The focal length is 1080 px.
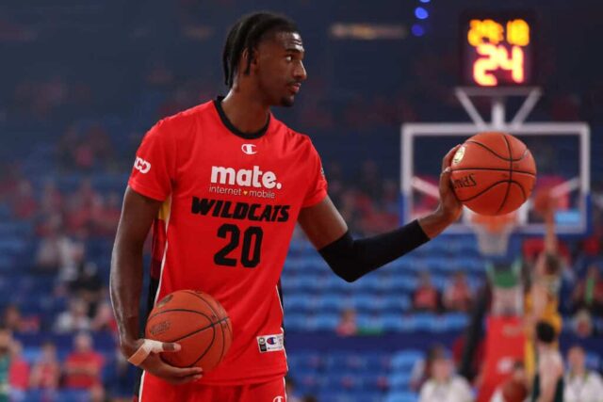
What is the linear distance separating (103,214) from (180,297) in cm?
1442

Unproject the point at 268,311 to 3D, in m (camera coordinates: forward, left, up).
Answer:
(3.26, 0.10, -0.33)

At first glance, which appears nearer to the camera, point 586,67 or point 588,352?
point 588,352

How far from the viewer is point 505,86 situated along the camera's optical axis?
8.88 metres

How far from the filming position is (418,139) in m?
17.4

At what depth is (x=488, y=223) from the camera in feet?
35.1

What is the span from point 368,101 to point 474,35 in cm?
1111

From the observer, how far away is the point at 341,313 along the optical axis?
1472cm

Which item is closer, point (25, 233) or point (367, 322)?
point (367, 322)

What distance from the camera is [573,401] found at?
10.4 m

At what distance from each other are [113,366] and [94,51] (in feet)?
33.3

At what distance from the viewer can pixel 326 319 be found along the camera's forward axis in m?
14.7

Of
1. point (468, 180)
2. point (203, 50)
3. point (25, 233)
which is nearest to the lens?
point (468, 180)

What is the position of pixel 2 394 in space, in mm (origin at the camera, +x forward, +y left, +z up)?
(8734, 2425, -1573)

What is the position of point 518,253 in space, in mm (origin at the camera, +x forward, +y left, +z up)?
(13773, -2776, -675)

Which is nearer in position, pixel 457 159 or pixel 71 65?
pixel 457 159

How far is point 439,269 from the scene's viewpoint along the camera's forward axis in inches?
618

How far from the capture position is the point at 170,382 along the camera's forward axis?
3006 millimetres

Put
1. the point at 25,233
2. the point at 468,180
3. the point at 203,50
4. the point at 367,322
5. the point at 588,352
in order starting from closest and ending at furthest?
the point at 468,180, the point at 588,352, the point at 367,322, the point at 25,233, the point at 203,50

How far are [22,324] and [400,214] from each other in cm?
639

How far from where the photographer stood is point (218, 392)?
10.3ft

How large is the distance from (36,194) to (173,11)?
5110mm

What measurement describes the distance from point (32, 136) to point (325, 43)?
5.73 meters
